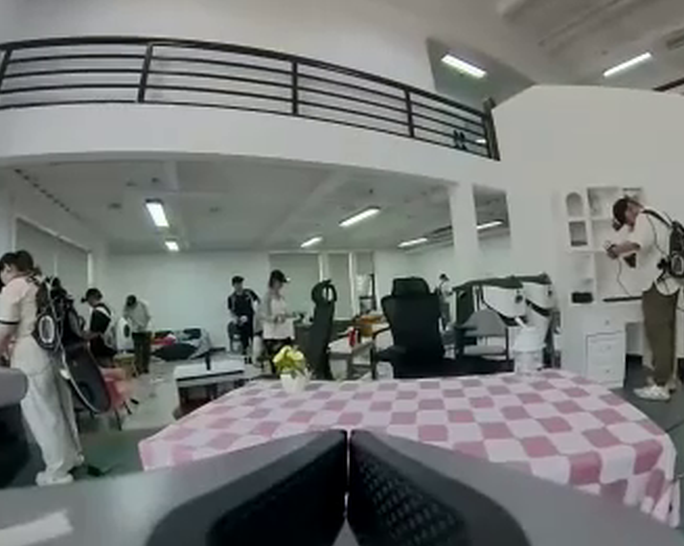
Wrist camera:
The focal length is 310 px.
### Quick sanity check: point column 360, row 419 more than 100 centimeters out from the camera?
nope

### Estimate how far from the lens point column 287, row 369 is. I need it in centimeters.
roughly 97.8 centimeters

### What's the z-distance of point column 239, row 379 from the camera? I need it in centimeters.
roughly 255.8 centimeters

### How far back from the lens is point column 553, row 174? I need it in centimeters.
roughly 287.2 centimeters

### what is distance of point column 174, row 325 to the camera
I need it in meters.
roughly 5.329 meters

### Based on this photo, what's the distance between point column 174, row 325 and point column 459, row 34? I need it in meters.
roughly 6.509 meters

